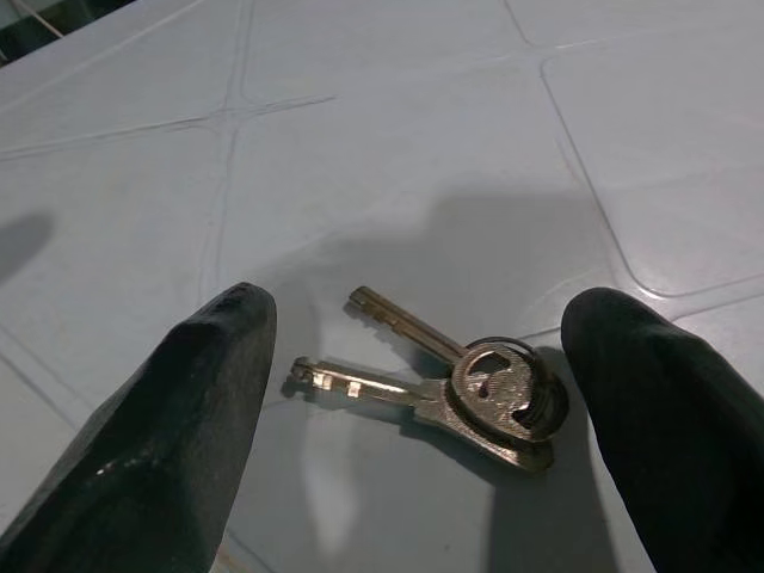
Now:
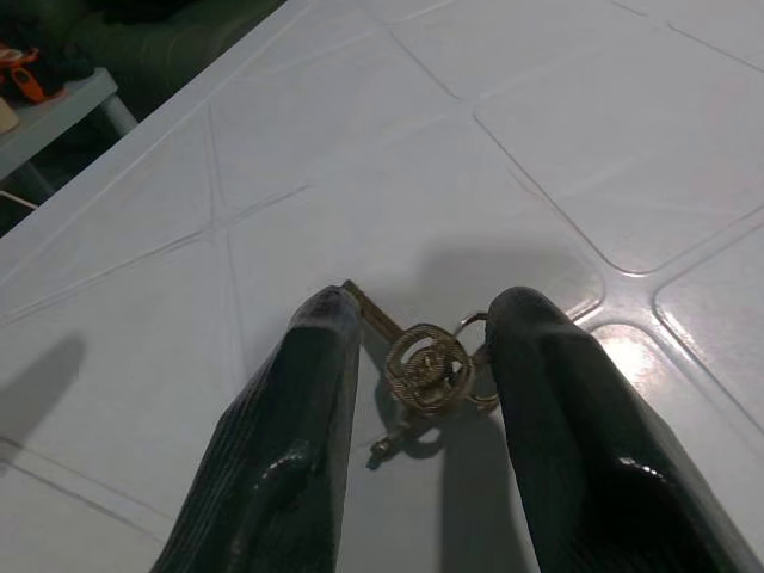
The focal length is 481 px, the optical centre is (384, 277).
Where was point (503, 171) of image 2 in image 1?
[550, 139]
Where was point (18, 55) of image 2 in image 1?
out of view
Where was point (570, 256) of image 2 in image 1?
[591, 254]
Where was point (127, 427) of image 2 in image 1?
[76, 306]
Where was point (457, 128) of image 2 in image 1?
[516, 77]
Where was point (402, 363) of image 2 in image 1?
moved
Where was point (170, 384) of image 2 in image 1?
[131, 274]
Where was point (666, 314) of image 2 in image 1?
hidden
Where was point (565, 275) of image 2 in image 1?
[579, 274]
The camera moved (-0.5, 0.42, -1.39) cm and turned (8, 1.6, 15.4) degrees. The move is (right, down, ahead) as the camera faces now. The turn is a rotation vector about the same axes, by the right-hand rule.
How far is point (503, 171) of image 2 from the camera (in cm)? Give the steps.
Same point in image 1: (550, 139)
Lens distortion: small
Without the rotation = (550, 139) rotated by (-8, -1.6, -15.4) degrees = (498, 174)
Disparity in x = 498 - 503 = -5 px, too small to triangulate
Depth by eye ~ 17.6 cm
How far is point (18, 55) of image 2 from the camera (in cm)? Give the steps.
Same point in image 1: out of view, so can't triangulate
Depth by eye ~ 88.6 cm
